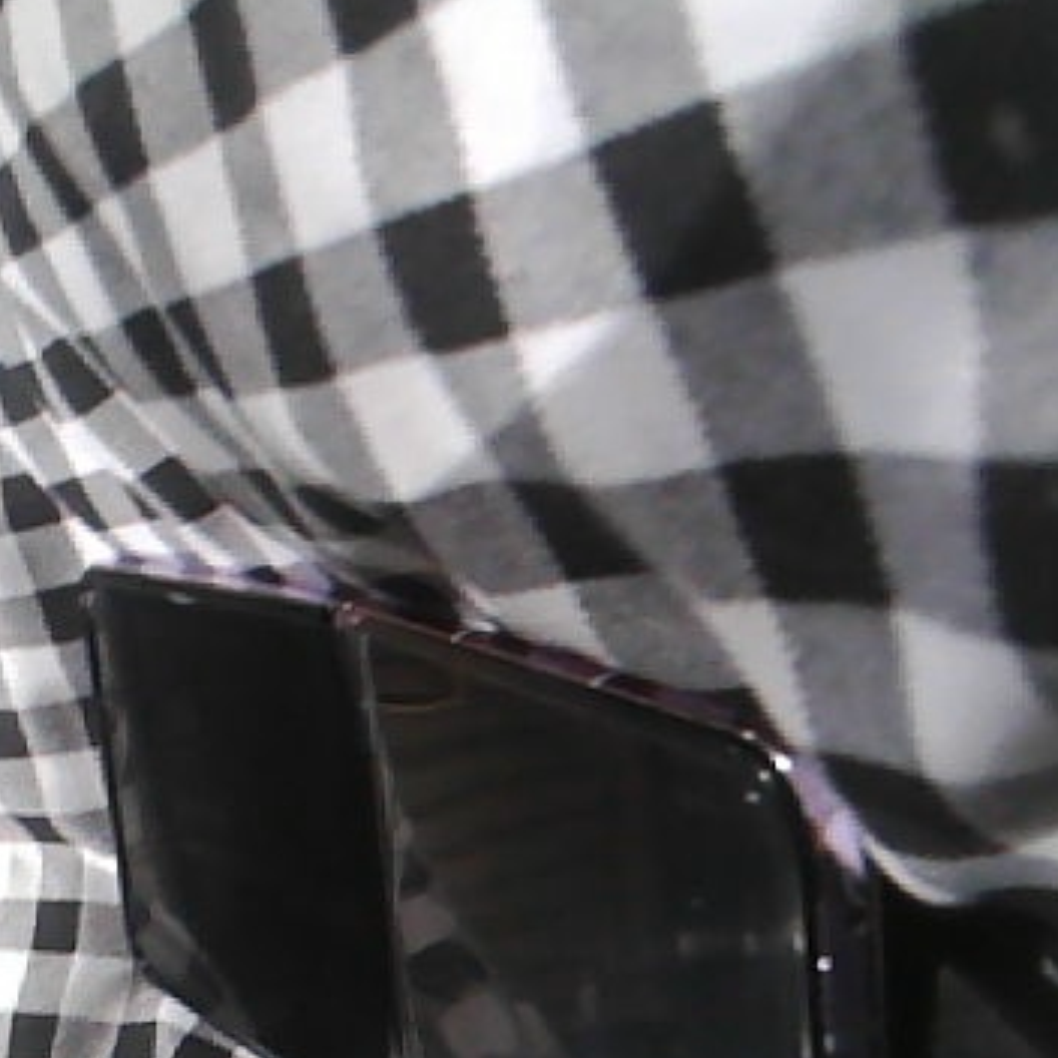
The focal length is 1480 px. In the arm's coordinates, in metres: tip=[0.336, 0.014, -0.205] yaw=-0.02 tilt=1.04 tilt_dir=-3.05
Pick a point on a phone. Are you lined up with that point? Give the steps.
Phone: pixel (614, 1041)
Where the gripper would land if it went straight down: (632, 950)
Offset right in the picture ≈ 0.001 m
Offset up in the picture ≈ -0.009 m
Picture right, in the arm's axes = (cos(yaw), sin(yaw)) = (cos(-0.02), sin(-0.02)) = (1.000, -0.020)
Picture up, in the arm's axes = (-sin(yaw), cos(yaw)) = (0.020, 1.000)
Move = offset right × picture right + offset up × picture up = 0.001 × (1.000, -0.020) + (-0.009) × (0.020, 1.000) = (0.001, -0.009) m
New position = tip + move = (0.336, 0.014) + (0.001, -0.009) = (0.337, 0.005) m
Distance to move = √(0.001² + (-0.009)²) = 0.009 m
Lined up (within 0.02 m)? 0.009 < 0.02, so yes
